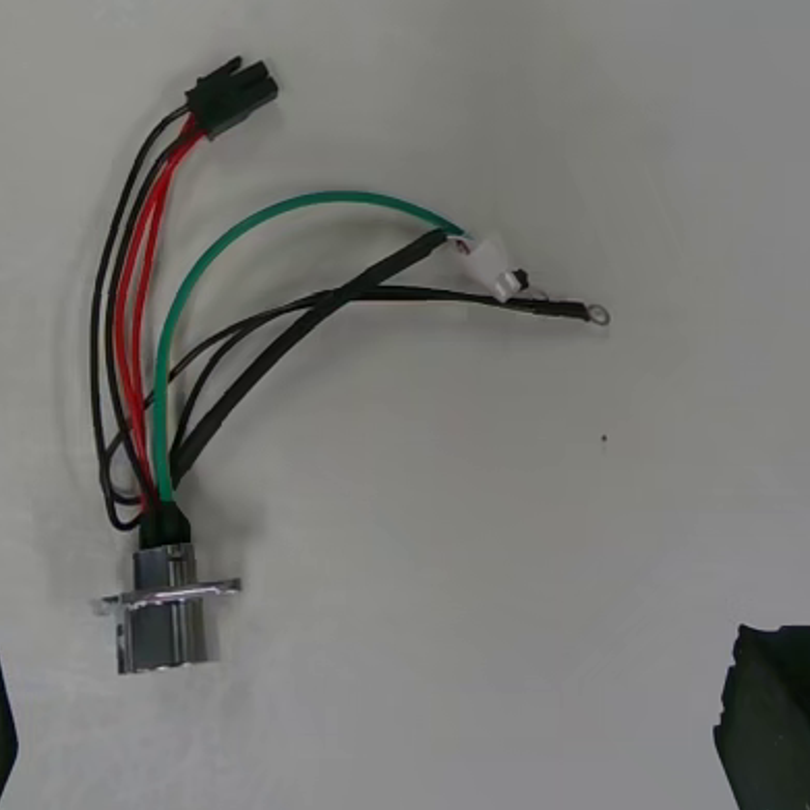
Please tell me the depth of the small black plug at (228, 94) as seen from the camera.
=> About 23.1 centimeters from the camera.
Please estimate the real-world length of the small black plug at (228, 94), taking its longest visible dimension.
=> Maybe 2.5 centimeters.
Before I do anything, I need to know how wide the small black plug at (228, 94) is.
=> 1.5 centimeters wide.
